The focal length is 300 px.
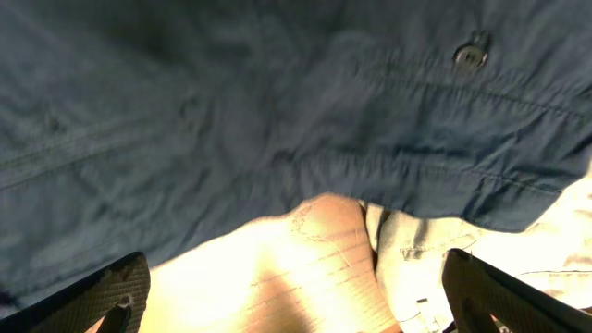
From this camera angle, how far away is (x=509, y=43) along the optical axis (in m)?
0.17

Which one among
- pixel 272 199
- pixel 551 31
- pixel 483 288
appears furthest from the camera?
pixel 272 199

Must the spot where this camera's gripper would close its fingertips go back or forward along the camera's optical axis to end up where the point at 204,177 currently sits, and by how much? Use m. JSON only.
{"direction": "forward", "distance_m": 0.120}

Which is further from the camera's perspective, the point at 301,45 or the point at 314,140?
the point at 314,140

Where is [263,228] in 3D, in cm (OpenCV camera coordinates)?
(-2.4, 5.0, 24.1)

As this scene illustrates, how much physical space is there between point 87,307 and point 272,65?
6.56 inches

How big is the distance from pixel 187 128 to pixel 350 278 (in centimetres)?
20.0

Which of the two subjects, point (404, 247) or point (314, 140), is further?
point (404, 247)

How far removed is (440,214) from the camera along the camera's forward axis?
222mm

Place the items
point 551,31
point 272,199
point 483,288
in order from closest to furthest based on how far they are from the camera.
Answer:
point 483,288 < point 551,31 < point 272,199

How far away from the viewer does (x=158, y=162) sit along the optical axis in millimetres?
203

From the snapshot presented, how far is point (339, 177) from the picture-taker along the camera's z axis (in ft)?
0.78

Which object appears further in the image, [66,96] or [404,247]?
[404,247]

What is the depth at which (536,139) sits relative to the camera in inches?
7.37

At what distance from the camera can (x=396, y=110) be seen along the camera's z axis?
0.672 ft

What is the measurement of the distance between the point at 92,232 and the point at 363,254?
0.22m

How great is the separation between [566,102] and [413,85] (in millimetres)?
87

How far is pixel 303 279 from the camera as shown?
269mm

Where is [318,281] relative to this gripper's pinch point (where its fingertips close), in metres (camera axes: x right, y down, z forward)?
(0.023, 0.072, 0.180)

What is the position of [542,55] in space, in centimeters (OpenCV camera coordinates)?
(14.1, -6.2, 16.8)

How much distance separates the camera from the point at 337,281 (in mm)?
280

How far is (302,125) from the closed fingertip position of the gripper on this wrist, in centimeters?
13.9

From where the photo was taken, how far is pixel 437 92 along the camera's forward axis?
194 mm

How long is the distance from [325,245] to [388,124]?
0.387ft

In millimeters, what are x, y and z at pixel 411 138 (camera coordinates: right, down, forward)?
(82, -19, 209)

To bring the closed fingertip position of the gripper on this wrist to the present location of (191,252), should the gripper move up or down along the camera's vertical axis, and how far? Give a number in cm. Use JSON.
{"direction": "down", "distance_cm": 3.3}

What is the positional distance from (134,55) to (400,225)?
0.22m
